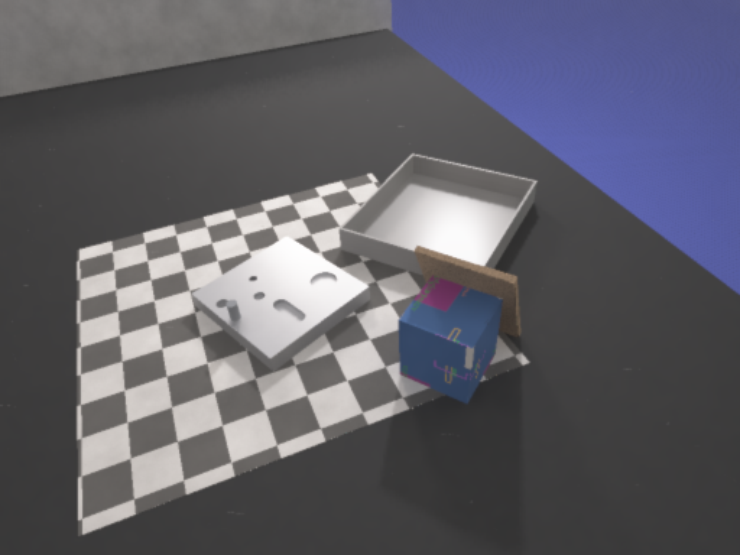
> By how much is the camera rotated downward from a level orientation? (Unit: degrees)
41
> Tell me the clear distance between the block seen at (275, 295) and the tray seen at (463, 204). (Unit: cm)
4
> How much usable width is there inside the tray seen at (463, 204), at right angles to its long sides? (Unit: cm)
18
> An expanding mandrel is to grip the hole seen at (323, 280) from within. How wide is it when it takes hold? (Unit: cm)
3
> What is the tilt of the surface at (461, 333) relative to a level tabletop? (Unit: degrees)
0
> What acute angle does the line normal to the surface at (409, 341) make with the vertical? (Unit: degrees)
90
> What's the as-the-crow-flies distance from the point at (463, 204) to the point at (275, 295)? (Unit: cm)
30
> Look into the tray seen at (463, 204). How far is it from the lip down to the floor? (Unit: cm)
3
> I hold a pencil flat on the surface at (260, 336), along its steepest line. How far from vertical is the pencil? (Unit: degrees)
90
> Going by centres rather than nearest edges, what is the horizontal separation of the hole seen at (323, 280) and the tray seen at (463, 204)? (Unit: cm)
19
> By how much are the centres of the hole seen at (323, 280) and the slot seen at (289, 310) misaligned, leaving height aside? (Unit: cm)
6
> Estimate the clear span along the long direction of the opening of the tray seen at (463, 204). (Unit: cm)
20
